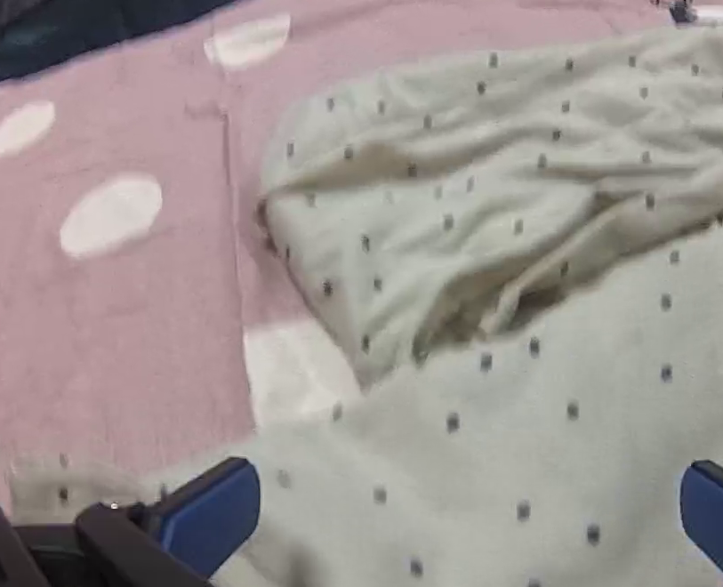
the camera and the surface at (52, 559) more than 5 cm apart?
yes
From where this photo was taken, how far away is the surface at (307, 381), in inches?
11 in, roughly.
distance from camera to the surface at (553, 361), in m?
Maybe 0.24 m.
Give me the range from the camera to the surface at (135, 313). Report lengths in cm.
I'd say 32 cm.
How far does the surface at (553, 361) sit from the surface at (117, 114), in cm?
Approximately 37 cm.
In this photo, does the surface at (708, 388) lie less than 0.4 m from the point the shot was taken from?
yes
